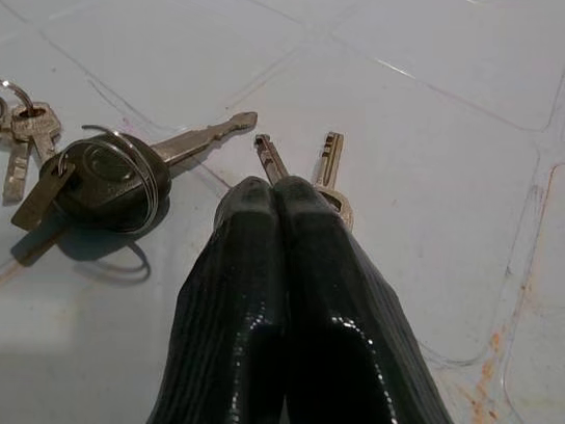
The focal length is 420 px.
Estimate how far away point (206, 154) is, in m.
0.141
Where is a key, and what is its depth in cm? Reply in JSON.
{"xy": [39, 128], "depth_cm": 14.0}
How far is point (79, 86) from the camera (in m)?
0.166
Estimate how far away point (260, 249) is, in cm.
6.8
